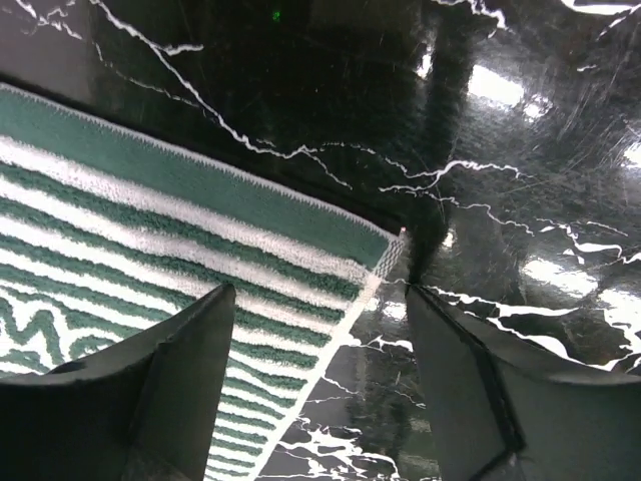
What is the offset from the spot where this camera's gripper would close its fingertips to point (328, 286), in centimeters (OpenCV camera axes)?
(0.3, -0.4, 0.1)

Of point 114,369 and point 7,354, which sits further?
point 7,354

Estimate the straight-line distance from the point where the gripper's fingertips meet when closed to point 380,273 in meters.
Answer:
0.024

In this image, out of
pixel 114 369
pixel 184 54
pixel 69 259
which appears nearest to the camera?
pixel 114 369

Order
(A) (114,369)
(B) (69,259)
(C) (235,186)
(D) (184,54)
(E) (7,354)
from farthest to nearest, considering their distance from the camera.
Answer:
(E) (7,354) > (B) (69,259) > (C) (235,186) > (D) (184,54) > (A) (114,369)

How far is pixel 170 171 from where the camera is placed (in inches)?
4.94

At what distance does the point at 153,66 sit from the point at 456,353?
10.9 centimetres

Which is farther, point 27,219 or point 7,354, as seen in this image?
point 7,354

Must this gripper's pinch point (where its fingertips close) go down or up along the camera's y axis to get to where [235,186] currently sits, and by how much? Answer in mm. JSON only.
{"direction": "up", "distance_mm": 38}

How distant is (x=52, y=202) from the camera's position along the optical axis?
13.5cm

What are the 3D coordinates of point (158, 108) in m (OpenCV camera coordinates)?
(-0.048, -0.040, 0.113)

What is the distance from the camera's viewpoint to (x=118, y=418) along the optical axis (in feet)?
0.213

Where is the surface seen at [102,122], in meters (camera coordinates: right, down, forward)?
(-0.067, -0.037, 0.117)

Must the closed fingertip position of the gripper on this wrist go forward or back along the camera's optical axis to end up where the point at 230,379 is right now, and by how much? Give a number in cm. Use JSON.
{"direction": "forward", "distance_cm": 4.2}

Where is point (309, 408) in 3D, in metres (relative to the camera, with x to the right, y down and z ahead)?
(-0.008, 0.085, 0.204)

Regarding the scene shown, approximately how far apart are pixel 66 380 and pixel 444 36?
4.31 inches

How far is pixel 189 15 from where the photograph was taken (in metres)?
0.098

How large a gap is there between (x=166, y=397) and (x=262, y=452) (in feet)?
0.576

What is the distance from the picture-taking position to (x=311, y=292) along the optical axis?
0.152m

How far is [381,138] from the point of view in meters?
0.115

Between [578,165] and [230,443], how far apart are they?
0.731 ft

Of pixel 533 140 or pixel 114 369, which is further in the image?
pixel 533 140

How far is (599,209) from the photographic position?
12.4cm

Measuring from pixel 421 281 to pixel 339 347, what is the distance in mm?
51

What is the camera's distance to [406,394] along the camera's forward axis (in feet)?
0.630

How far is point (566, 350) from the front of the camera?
165 millimetres

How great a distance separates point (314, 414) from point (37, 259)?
147 millimetres
